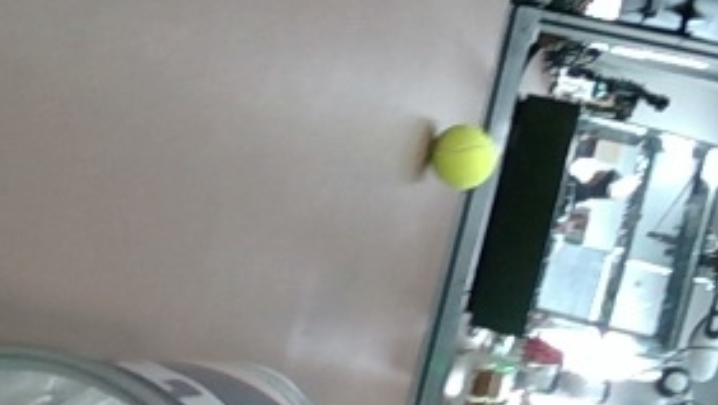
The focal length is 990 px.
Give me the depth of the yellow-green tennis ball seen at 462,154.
101.1 centimetres

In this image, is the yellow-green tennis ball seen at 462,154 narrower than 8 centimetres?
yes

